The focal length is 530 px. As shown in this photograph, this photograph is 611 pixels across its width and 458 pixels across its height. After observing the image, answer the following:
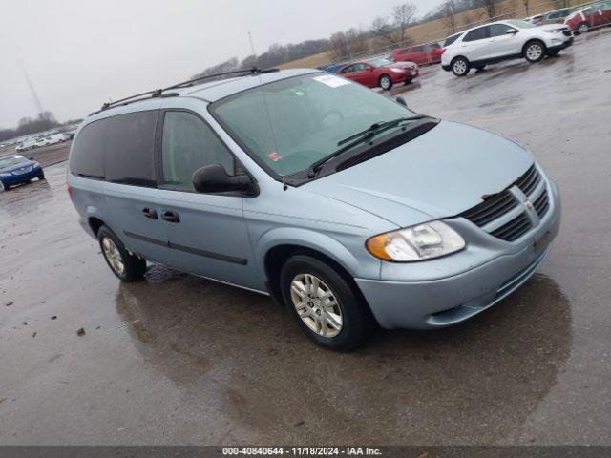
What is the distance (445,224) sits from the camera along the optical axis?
297cm

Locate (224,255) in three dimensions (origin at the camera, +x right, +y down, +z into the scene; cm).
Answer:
(-62, 20, 407)

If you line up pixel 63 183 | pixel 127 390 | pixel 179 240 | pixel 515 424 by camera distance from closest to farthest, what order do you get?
pixel 515 424 < pixel 127 390 < pixel 179 240 < pixel 63 183

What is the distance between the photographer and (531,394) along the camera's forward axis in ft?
9.11

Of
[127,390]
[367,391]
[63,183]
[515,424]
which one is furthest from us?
[63,183]

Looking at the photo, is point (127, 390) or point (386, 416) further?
point (127, 390)

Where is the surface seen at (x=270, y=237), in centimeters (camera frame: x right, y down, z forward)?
(-23, 5, 354)

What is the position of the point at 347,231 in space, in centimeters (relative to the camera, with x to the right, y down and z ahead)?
(25, 1, 309)

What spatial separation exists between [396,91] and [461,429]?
20.4 m

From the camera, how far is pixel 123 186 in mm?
5023

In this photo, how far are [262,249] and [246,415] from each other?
1.09 metres

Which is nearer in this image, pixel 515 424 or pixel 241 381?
pixel 515 424

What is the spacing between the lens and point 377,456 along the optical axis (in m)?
2.64

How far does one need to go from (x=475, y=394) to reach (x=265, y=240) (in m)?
1.61

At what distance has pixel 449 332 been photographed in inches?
138

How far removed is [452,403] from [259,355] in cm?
148

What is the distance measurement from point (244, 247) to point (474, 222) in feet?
5.35

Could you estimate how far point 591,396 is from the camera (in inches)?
104

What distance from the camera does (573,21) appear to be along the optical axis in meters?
25.4

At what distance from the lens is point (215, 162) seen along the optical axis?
3.91 meters

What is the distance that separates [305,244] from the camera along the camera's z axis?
3.30m

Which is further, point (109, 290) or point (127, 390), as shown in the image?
point (109, 290)

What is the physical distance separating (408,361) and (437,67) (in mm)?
28819
